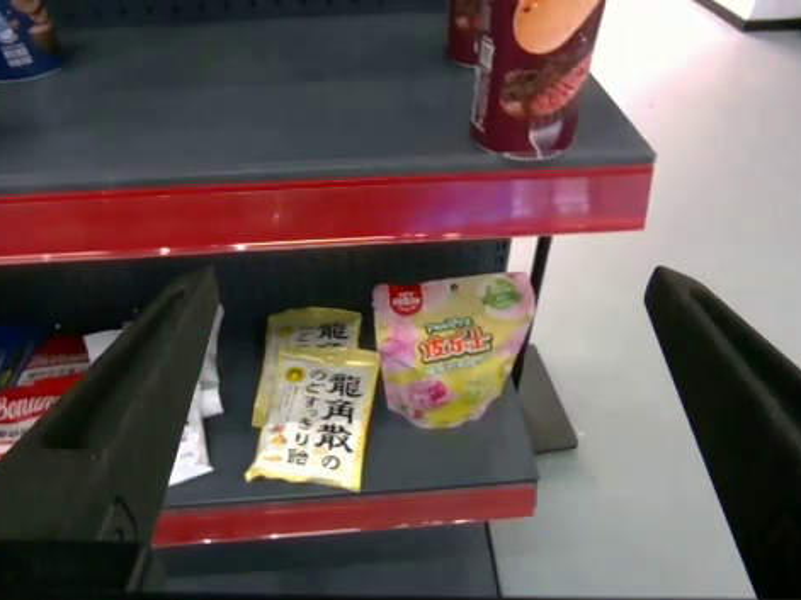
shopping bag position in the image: Not visible.
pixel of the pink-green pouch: 451,347
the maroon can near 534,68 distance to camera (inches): 11.6
